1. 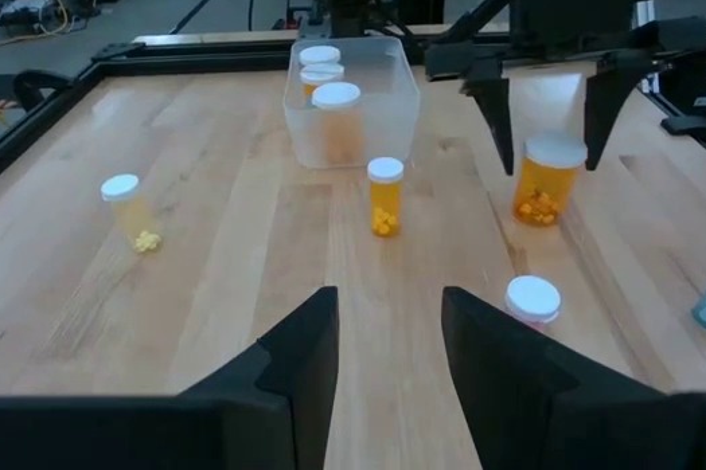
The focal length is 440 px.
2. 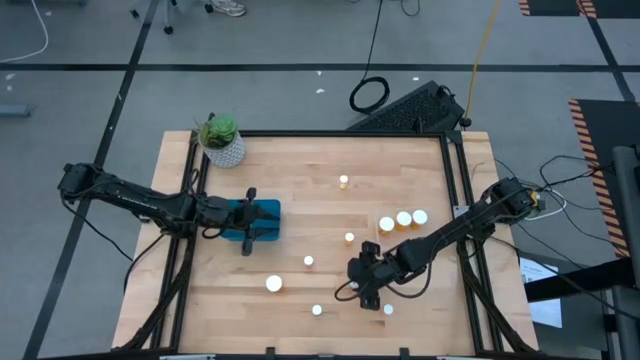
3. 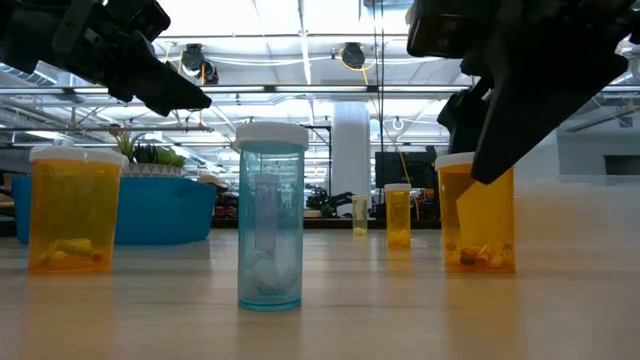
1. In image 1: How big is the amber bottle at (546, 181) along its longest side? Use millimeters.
73 mm
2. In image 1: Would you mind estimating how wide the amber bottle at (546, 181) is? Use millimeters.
39 mm
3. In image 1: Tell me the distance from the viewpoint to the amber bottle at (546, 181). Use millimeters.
328 mm
